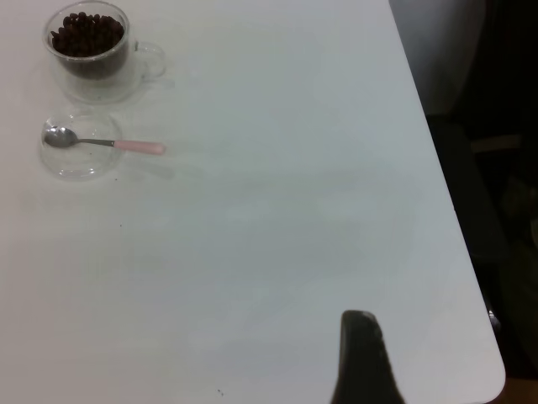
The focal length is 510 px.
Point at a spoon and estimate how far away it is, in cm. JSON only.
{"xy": [62, 138], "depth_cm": 55.0}
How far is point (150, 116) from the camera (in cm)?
57.2
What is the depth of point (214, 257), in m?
0.494
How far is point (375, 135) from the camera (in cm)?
57.1
